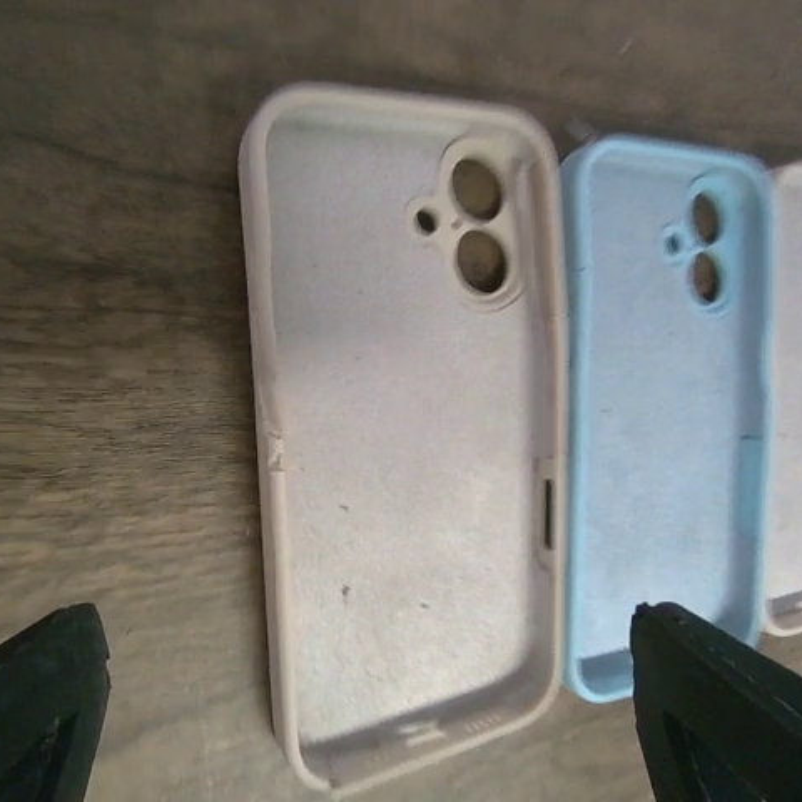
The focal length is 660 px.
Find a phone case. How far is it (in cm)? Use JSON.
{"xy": [413, 383], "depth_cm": 15.3}
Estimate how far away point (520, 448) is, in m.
0.169
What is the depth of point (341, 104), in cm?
14.0
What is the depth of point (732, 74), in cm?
19.8
